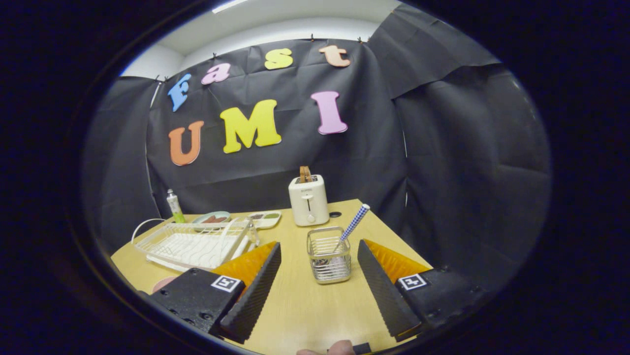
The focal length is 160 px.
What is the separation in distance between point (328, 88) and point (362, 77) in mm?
256

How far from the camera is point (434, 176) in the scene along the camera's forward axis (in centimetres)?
62.0

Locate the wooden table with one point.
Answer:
[305, 310]

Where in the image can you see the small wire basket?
(329, 254)

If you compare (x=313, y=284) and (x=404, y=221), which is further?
(x=404, y=221)

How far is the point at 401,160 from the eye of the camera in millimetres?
828

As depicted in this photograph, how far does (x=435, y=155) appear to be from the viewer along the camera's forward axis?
23.25 inches

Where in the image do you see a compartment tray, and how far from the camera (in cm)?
(266,218), 60.6 cm

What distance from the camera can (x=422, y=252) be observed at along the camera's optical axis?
696 millimetres

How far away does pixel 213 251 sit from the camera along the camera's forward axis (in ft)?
1.107

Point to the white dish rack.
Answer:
[192,244]

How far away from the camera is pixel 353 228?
262 mm

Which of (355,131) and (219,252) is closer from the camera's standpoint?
(219,252)

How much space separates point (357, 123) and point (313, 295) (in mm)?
901

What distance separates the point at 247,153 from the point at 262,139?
0.387 feet

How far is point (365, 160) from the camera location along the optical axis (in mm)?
858

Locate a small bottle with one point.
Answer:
(174, 206)

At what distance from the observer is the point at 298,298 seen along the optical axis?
198mm

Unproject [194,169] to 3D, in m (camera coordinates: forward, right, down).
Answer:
(0.743, -0.764, -0.086)

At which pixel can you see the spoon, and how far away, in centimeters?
(354, 223), 25.6 centimeters

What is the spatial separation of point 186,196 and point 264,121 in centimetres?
74.3

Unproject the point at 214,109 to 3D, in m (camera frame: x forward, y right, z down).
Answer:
(0.715, -0.650, -0.513)

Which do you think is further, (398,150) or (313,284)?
(398,150)
